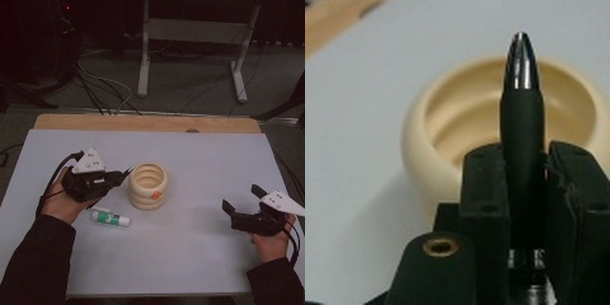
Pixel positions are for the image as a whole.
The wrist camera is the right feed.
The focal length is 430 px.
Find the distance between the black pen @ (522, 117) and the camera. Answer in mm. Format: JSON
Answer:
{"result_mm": 102}
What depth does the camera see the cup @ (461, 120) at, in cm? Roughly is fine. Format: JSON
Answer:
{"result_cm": 23}
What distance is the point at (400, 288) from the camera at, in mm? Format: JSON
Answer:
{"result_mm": 63}
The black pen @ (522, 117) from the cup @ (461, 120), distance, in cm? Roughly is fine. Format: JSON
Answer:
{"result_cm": 13}
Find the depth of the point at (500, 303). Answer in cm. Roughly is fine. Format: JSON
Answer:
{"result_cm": 8}
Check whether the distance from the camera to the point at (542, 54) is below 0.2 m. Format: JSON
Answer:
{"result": false}
